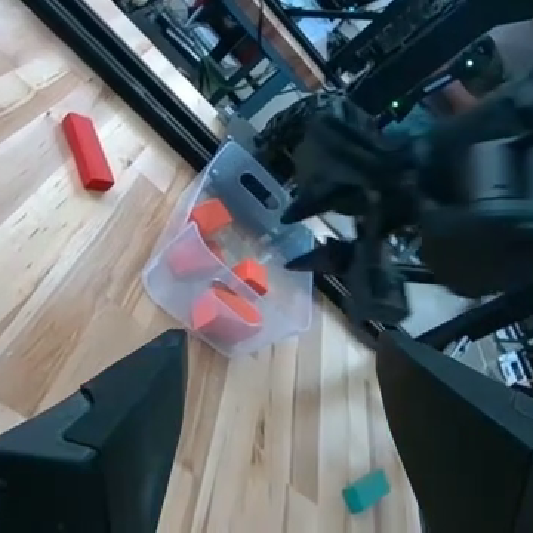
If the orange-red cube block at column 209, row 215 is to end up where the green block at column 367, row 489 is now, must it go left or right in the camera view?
right
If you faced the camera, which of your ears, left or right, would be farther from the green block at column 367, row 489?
right
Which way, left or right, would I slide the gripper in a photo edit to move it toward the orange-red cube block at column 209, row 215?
left
